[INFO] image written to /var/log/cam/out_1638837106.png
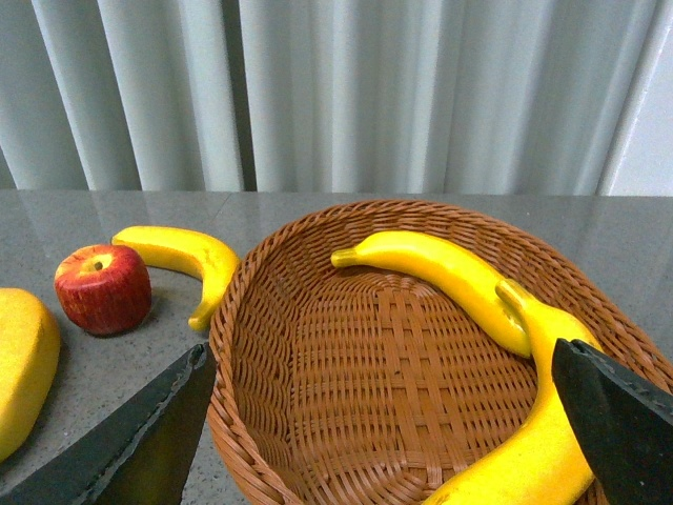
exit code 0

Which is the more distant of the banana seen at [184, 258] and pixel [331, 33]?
pixel [331, 33]
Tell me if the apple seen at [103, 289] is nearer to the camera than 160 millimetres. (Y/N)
N
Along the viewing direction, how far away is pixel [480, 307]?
319 millimetres
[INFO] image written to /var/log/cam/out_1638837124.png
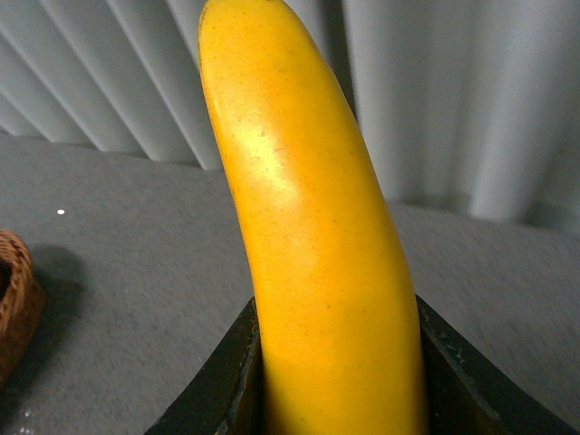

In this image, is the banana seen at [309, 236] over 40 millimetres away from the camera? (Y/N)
Y
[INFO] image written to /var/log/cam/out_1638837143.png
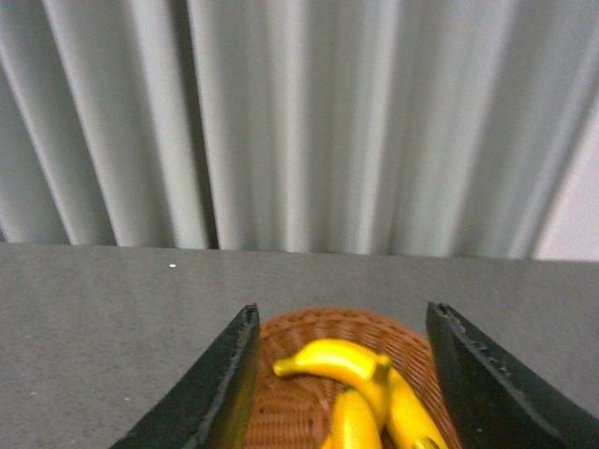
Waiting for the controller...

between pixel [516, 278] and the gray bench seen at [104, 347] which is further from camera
pixel [516, 278]
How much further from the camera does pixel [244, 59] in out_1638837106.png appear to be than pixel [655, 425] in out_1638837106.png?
481 millimetres
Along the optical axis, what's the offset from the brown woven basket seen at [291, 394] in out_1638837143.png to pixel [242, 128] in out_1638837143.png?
162 millimetres
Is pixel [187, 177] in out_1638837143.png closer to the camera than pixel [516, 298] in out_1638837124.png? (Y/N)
N
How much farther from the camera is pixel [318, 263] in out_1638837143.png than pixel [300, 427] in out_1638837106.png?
348 millimetres
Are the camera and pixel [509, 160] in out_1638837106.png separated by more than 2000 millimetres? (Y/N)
N
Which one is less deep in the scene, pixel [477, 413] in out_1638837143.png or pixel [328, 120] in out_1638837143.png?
pixel [477, 413] in out_1638837143.png
